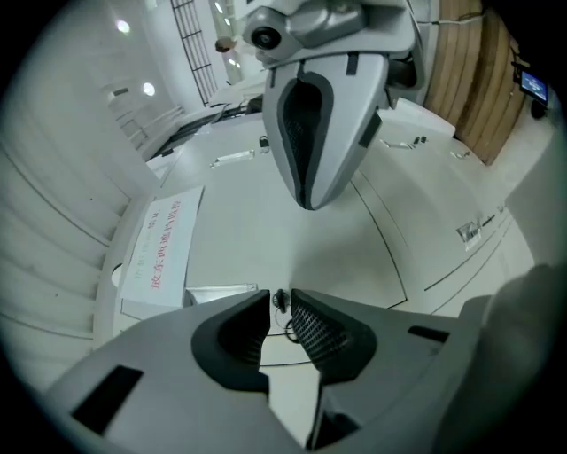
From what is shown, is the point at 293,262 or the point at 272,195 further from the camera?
the point at 272,195

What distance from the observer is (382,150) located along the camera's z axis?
0.284m

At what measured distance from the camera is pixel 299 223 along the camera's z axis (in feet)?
0.594

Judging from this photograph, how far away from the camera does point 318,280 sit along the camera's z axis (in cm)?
13.9

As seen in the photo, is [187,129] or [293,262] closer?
[293,262]

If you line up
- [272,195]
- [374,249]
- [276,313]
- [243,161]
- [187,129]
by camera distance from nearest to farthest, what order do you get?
[276,313], [374,249], [272,195], [243,161], [187,129]

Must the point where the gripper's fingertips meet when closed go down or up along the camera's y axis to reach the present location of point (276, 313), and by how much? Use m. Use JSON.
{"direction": "down", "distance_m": 0.040}

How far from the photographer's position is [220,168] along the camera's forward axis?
273 mm

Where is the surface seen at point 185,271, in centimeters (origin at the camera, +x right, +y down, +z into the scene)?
(-13.2, 6.7, 15.4)

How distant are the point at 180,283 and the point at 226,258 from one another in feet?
0.248

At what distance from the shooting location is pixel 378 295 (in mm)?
121

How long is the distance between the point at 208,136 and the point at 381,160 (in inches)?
21.99

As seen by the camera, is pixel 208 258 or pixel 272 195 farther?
pixel 272 195

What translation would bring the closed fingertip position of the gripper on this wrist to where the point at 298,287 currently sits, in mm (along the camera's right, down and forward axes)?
(9, 18, 27)

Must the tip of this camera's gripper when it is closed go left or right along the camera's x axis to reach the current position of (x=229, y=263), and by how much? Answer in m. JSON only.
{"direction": "left", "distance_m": 0.074}

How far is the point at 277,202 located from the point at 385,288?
18.4cm

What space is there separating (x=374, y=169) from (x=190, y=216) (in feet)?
1.191

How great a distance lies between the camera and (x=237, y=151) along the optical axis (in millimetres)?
314

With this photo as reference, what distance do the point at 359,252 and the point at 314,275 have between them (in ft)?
0.211

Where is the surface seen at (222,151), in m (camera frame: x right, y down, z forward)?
(-0.164, -0.195, 0.326)

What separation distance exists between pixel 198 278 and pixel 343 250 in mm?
185

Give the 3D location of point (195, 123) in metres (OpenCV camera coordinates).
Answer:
(-2.959, -3.346, 3.469)

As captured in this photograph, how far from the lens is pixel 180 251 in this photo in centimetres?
17.1

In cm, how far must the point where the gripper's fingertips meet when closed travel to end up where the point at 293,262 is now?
4.4

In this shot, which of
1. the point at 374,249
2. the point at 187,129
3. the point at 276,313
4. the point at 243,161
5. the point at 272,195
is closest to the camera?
the point at 276,313

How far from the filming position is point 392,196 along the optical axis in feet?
0.640

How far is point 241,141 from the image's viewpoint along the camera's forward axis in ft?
1.142
